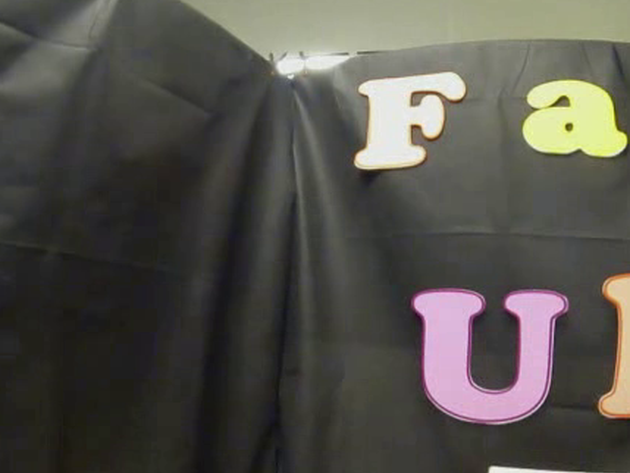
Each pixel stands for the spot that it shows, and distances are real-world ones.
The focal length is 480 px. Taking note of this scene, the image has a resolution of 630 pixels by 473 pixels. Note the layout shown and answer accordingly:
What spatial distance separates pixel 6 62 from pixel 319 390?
0.935m

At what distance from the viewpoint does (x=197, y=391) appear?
76.2 cm

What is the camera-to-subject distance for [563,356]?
2.507 ft

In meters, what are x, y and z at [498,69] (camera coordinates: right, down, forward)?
(0.442, -0.495, 1.045)

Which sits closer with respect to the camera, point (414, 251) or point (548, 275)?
point (548, 275)

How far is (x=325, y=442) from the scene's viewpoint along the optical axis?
915 mm

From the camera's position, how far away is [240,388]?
87.7 centimetres

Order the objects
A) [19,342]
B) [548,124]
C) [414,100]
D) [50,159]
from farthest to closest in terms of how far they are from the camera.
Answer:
1. [414,100]
2. [548,124]
3. [50,159]
4. [19,342]

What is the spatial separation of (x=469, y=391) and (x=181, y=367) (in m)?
0.541

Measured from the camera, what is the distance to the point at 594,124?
90.1cm

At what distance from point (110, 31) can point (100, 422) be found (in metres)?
0.760

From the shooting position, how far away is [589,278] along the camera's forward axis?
2.605 ft

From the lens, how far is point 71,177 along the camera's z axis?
62.6cm

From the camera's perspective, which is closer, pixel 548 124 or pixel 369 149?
pixel 548 124

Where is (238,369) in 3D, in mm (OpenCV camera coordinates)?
(-153, 296, 889)

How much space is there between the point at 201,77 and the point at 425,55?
577 mm

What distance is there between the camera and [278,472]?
0.933 meters

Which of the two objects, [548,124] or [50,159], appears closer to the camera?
[50,159]

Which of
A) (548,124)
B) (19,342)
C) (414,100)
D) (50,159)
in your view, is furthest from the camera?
(414,100)

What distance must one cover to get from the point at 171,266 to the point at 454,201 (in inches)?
23.51

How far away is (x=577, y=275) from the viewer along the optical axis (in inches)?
31.79

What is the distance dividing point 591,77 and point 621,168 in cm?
29.3

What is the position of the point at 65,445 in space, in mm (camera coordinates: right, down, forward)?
(-339, 298, 504)
